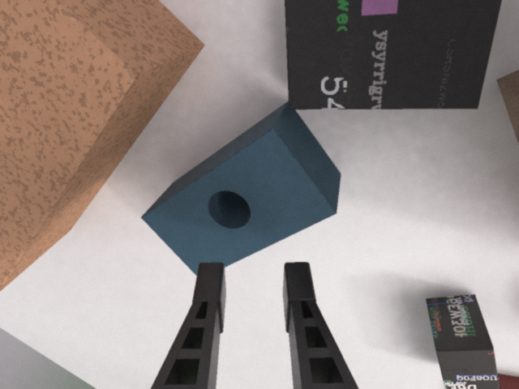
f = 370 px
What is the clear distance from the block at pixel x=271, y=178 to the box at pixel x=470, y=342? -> 3.6 in.
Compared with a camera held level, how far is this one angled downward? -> 56°.
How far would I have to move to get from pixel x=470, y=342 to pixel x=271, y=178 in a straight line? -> 5.0 in.
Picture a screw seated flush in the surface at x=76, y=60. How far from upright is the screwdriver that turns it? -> 0°.
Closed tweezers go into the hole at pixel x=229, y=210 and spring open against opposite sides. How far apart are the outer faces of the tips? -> 0.8 in.
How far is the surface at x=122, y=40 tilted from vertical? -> 0°.
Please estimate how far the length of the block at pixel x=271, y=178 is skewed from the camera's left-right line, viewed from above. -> 39°.
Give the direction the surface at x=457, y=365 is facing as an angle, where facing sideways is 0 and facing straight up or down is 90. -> 90°.
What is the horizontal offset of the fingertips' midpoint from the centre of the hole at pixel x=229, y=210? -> 0.9 in.
